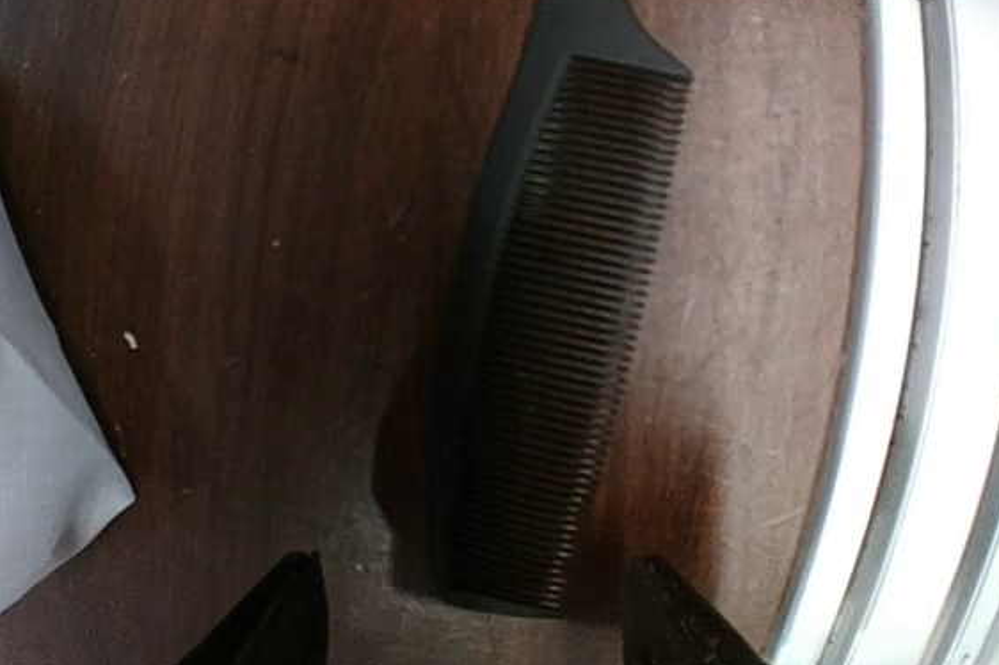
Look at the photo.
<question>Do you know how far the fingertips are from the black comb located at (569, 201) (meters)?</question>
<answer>Approx. 0.070 m</answer>
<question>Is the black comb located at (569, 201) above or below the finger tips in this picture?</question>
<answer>Above</answer>
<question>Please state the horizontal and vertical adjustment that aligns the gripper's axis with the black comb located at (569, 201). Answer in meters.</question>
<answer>0.017 m to the right / 0.055 m up</answer>
